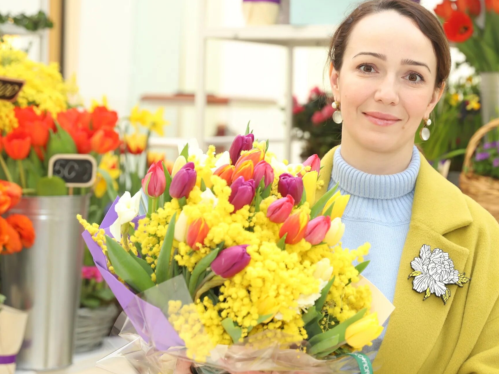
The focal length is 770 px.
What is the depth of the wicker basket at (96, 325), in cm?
227.9
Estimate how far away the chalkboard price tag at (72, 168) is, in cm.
205.3
